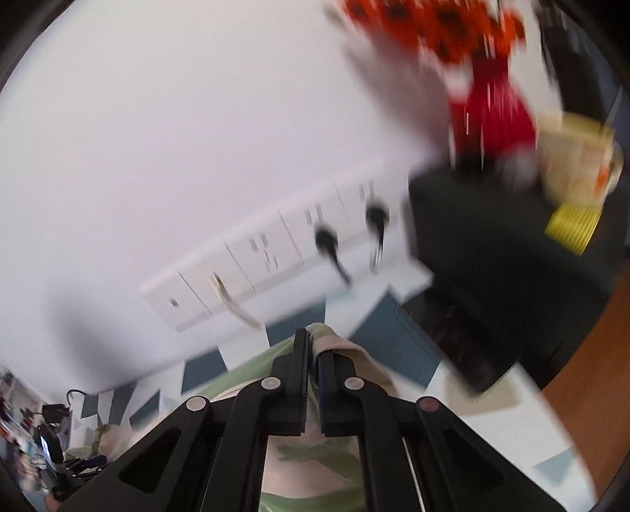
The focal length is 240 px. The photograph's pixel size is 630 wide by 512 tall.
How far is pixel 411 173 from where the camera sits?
0.30m

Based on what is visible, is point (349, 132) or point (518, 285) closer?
point (518, 285)

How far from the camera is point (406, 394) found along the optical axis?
20.6 centimetres

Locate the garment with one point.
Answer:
[343,347]

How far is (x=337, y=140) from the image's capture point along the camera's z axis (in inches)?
10.38

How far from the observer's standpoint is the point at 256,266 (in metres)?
0.32

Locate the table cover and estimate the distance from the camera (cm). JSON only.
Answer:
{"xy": [394, 327], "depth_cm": 27.2}

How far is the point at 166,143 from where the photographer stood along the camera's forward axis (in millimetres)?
217

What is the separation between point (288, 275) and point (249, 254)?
0.06 metres

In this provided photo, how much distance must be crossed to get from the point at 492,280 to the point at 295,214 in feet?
0.78

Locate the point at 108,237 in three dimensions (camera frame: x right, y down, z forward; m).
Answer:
(-0.283, -0.045, 0.247)

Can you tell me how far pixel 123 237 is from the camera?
25.3 cm

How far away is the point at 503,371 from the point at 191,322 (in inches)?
16.15

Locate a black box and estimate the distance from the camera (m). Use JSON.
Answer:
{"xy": [492, 244], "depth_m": 0.177}

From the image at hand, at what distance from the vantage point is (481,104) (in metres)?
0.17

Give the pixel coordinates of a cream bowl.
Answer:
[571,169]

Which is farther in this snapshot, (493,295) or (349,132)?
(349,132)

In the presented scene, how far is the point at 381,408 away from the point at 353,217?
27.9cm

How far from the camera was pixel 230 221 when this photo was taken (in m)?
0.28

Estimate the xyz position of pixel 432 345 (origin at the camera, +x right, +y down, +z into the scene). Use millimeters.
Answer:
(125, 79, 227)

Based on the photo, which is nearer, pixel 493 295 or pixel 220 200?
pixel 493 295
